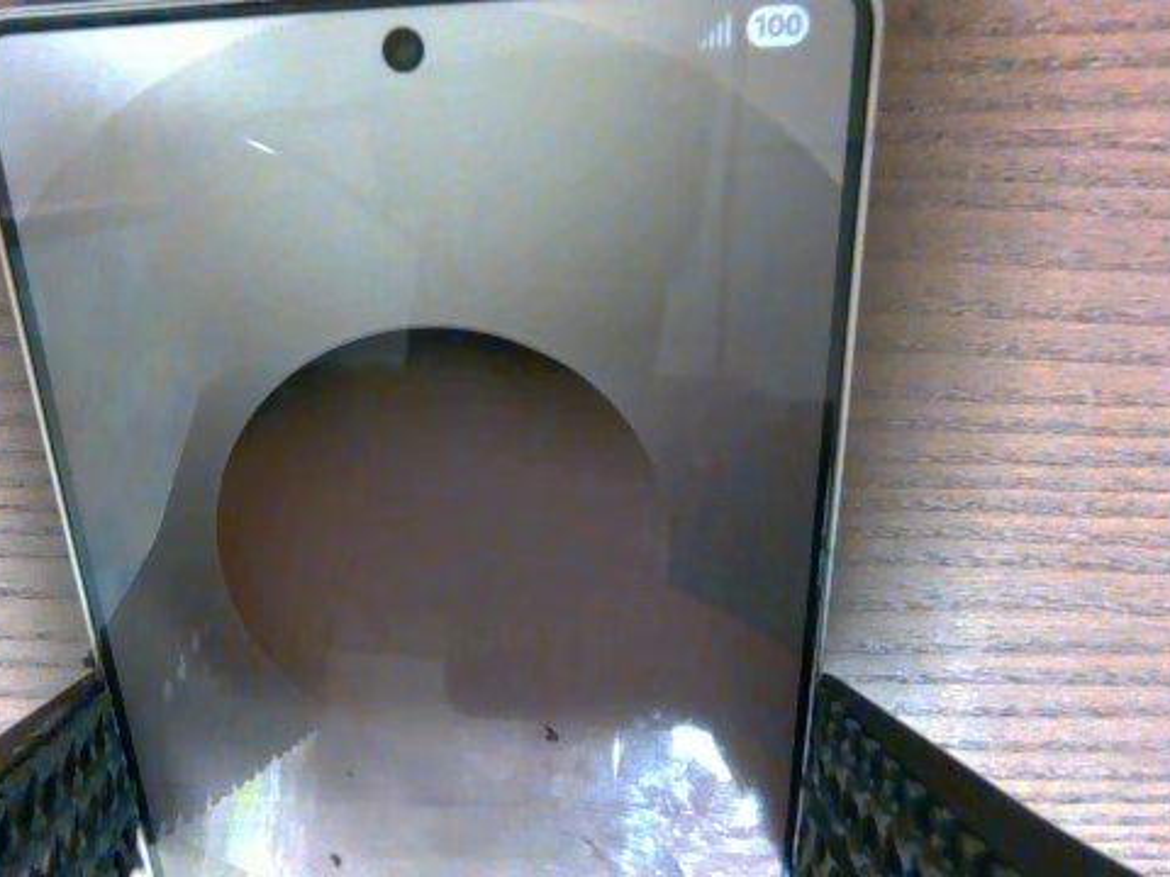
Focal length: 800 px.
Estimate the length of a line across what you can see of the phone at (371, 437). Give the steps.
True span: about 7.9 cm
Opposite edges: (45, 437), (842, 437)
Span in the image = 842 - 45 = 797 px
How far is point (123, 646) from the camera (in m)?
0.085
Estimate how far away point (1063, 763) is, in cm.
9.7
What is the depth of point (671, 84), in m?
0.066
